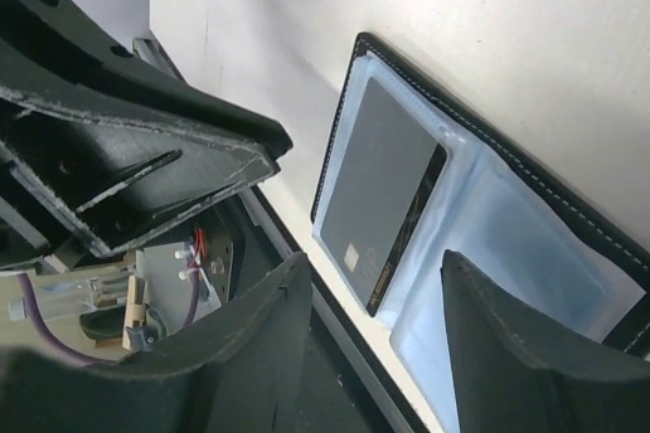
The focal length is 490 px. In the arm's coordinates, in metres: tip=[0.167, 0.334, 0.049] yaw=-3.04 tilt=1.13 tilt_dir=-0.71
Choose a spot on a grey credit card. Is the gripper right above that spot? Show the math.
Grey credit card: pixel (393, 163)
Spot straight below the gripper: (462, 245)
Error right in the picture: about -0.032 m
Error up in the picture: about 0.026 m
Picture right, in the arm's axes = (cos(yaw), sin(yaw)) = (cos(-3.04), sin(-3.04)) = (-0.995, -0.101)
Picture up, in the arm's axes = (-sin(yaw), cos(yaw)) = (0.101, -0.995)
Move = error right * picture right + error up * picture up = -0.032 * (-0.995, -0.101) + 0.026 * (0.101, -0.995) = (0.034, -0.023) m
New position = tip + move = (0.167, 0.334) + (0.034, -0.023) = (0.201, 0.311) m
Length of the move = sqrt(0.034^2 + (-0.023)^2) = 0.041 m
Lined up (within 0.02 m)? 0.041 >= 0.02, so no
